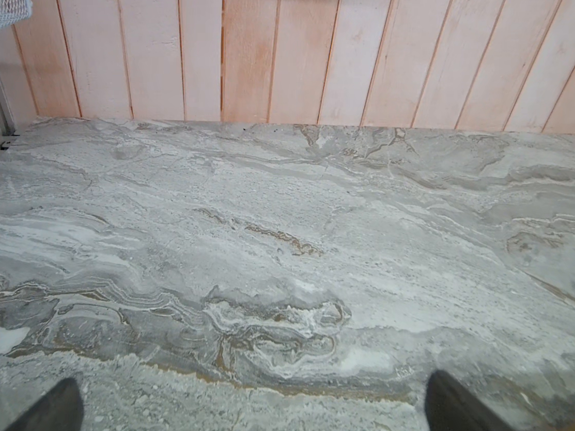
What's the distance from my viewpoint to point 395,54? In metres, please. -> 0.46 m.
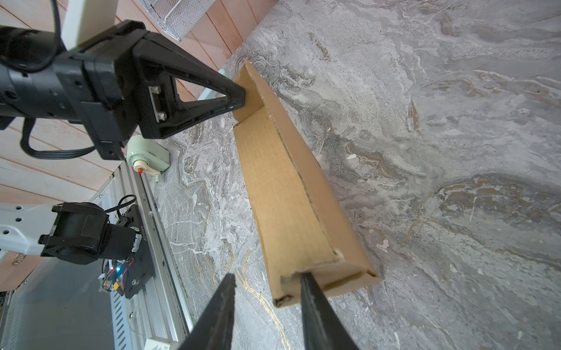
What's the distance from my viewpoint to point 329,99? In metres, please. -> 0.35 m.
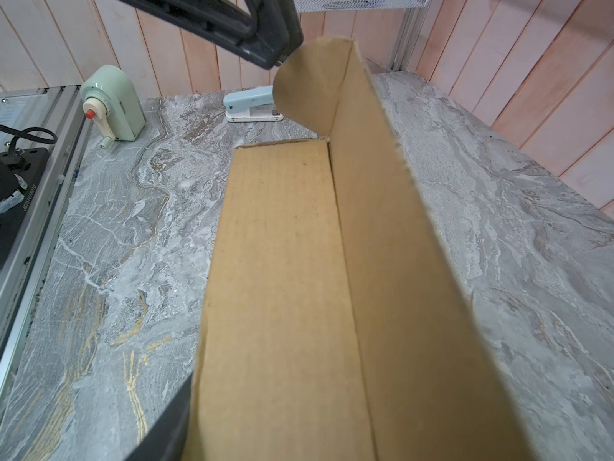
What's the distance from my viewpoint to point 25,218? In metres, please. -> 0.28 m.
